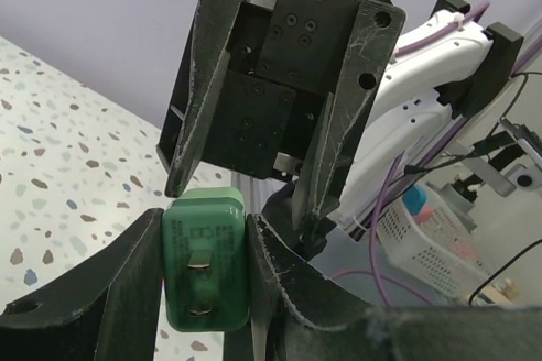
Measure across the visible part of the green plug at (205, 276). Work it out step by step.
True size ~ 4.5 cm
Edge pixels: (202, 189), (207, 330)
Size in the image = sqrt((207 - 202)**2 + (330 - 189)**2) = 141 px
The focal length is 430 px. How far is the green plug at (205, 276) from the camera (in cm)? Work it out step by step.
Distance = focal length * true size / size in the image = 430 * 4.5 / 141 = 13.7 cm
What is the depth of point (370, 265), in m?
0.837
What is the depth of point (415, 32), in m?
0.422
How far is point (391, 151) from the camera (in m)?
0.508
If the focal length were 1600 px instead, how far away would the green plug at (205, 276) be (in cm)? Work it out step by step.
Distance = focal length * true size / size in the image = 1600 * 4.5 / 141 = 51.1 cm
